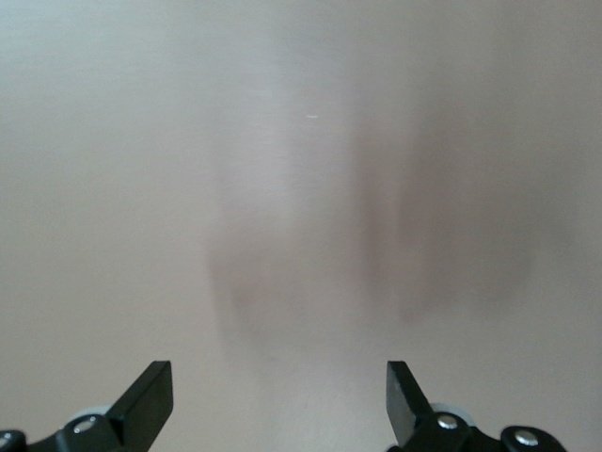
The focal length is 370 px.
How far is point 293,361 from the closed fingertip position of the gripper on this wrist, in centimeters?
3.1

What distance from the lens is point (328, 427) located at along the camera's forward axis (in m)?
0.201

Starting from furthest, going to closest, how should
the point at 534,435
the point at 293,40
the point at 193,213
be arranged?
1. the point at 193,213
2. the point at 293,40
3. the point at 534,435

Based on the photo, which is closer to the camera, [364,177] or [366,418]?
[364,177]

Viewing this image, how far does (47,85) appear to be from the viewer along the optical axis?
165 millimetres

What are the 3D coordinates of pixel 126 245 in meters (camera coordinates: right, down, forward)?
(-0.090, 0.008, 0.184)

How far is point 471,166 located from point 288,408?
15.7 centimetres

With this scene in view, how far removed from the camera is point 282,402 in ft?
0.658

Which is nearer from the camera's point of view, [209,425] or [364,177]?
[364,177]

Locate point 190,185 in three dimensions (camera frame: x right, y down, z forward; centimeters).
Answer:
(-5.4, -2.2, 17.5)

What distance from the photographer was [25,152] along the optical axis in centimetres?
17.5

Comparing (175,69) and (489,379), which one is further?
(489,379)

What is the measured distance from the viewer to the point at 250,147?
0.544 ft

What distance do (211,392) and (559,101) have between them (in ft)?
0.721

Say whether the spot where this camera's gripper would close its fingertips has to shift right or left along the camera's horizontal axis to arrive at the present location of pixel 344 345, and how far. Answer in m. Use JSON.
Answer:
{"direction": "right", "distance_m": 0.031}

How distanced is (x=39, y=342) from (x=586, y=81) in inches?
11.64

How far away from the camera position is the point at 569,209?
158mm

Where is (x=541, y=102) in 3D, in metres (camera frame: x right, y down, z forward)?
(0.097, -0.052, 0.148)

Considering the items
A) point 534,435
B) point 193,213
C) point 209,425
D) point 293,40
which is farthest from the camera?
point 209,425

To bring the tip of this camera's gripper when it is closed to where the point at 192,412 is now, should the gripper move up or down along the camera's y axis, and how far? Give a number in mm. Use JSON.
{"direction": "down", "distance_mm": 43}

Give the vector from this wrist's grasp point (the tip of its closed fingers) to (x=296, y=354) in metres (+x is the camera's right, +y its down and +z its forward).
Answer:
(0.007, 0.003, 0.028)

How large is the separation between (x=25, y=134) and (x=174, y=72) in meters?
0.080

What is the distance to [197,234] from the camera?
7.16 inches

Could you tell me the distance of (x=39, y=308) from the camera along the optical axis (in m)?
0.198

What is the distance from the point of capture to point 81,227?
183 millimetres

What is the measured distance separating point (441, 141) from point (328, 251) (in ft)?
0.230

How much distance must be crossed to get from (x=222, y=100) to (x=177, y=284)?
96 millimetres
